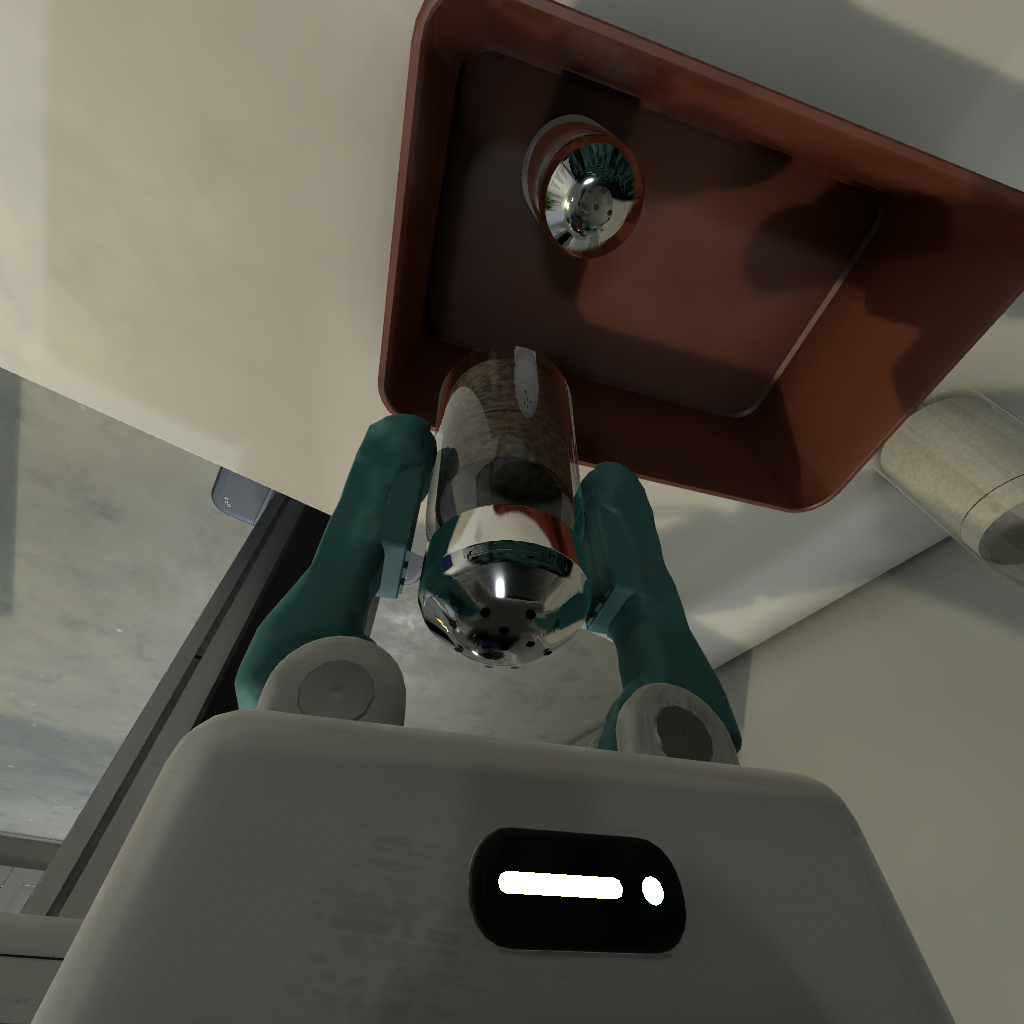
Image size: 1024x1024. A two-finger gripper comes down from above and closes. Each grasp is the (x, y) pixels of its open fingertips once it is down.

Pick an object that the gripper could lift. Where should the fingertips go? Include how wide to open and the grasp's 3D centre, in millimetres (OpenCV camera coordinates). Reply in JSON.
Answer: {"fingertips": [[511, 194], [657, 193]], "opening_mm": 52, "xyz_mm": [26, -112, 169]}

